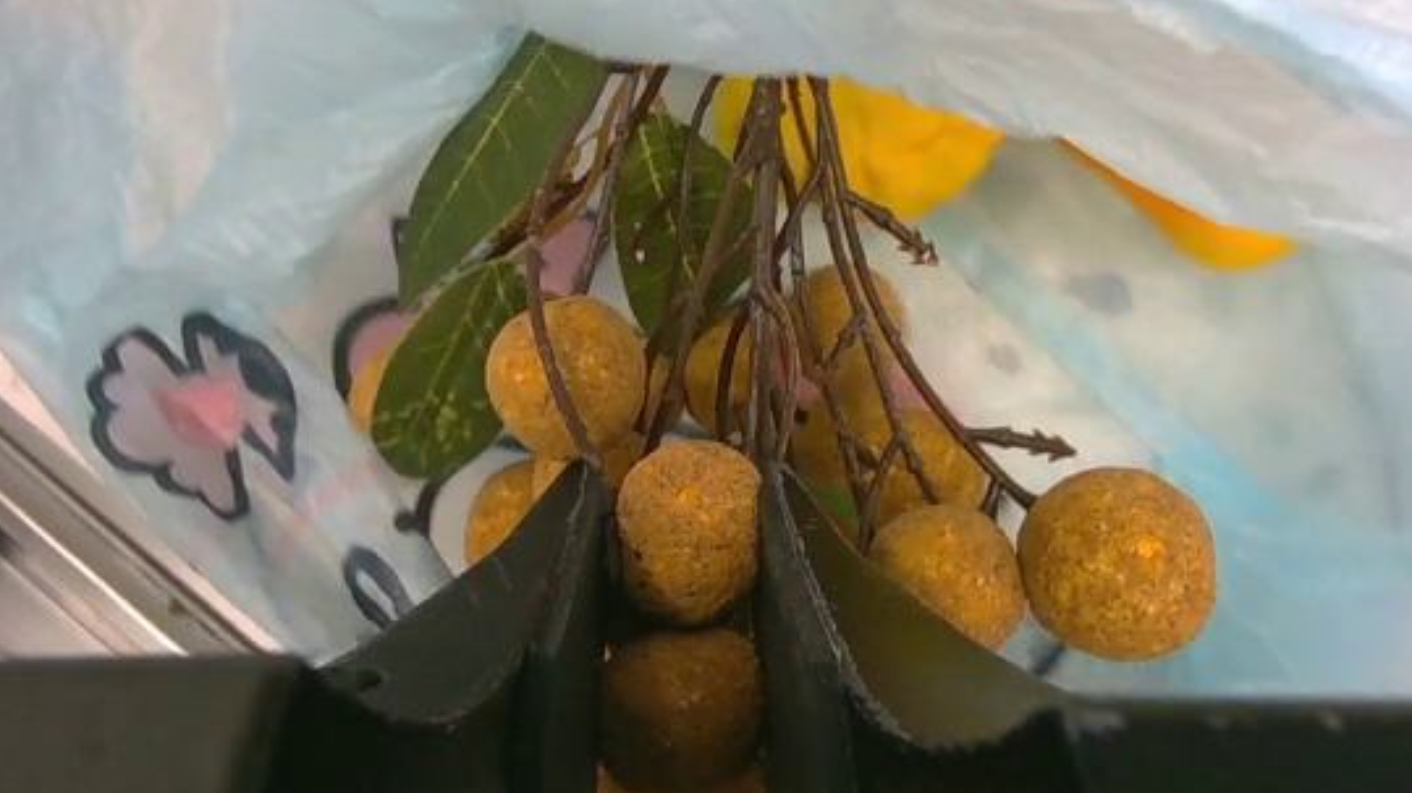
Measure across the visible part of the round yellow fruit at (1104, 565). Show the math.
Actual size ≈ 2.3 cm
Edge pixels: (1020, 565), (1214, 565)
Size in the image = 1214 − 1020 = 194 px
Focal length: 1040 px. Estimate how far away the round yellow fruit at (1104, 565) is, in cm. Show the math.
Distance from the camera = focal length × actual size / size in the image = 1040 × 2.3 / 194 = 12.3 cm
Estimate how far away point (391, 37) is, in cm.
16.5
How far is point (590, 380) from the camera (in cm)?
13.6
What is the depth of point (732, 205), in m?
0.157
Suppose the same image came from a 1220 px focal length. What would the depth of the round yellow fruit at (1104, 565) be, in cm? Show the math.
Distance from the camera = focal length × actual size / size in the image = 1220 × 2.3 / 194 = 14.5 cm
